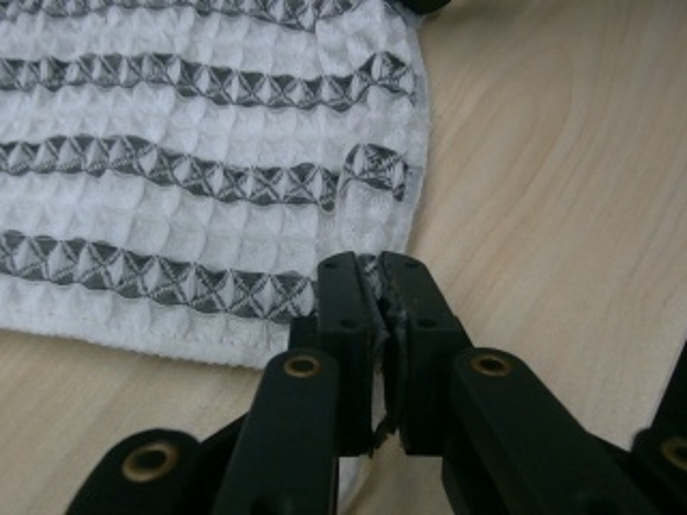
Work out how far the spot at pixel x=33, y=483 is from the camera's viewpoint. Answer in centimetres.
10.5 centimetres
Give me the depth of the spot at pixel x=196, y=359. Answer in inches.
4.3 inches
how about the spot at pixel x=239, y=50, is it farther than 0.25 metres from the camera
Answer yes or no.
no
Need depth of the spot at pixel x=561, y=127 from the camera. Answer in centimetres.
13.3 centimetres
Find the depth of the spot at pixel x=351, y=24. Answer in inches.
6.0 inches
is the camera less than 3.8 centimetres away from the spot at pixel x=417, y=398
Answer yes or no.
no
